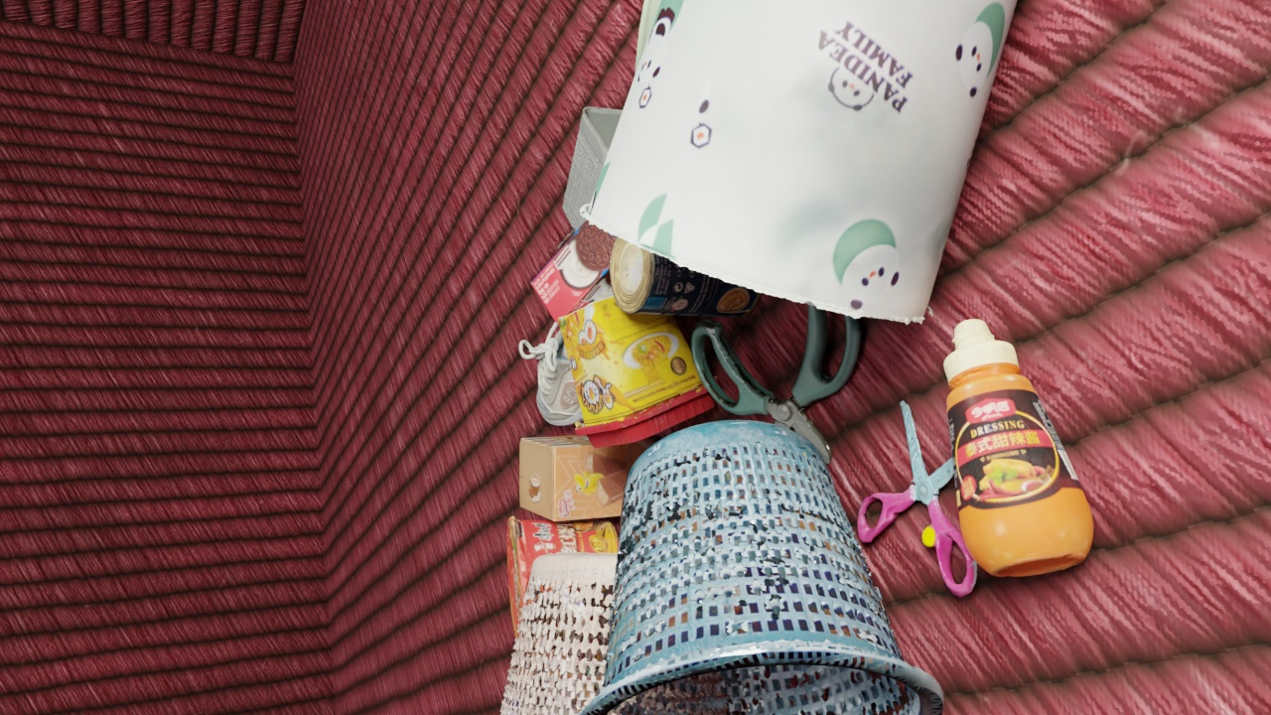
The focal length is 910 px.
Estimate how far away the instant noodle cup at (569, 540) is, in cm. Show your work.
Edges: (514, 515), (514, 634)
Actual span ≈ 12.4 cm
Span in the image = 634 - 515 = 119 px
Distance = focal length · actual span / span in the image = 910 · 12.4 / 119 = 94.8 cm
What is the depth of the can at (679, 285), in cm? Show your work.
Edges: (610, 257), (749, 311)
Actual span ≈ 12.5 cm
Span in the image = √((749 - 610)² + (311 - 257)²) = 149 px
Distance = focal length · actual span / span in the image = 910 · 12.5 / 149 = 76.3 cm
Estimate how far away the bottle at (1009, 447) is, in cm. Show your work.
Edges: (961, 321), (1045, 573)
Actual span ≈ 15.1 cm
Span in the image = √((1045 - 961)² + (573 - 321)²) = 266 px
Distance = focal length · actual span / span in the image = 910 · 15.1 / 266 = 51.7 cm
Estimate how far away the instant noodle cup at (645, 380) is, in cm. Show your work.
Edges: (594, 301), (653, 435)
Actual span ≈ 13.1 cm
Span in the image = √((653 - 594)² + (435 - 301)²) = 146 px
Distance = focal length · actual span / span in the image = 910 · 13.1 / 146 = 81.7 cm
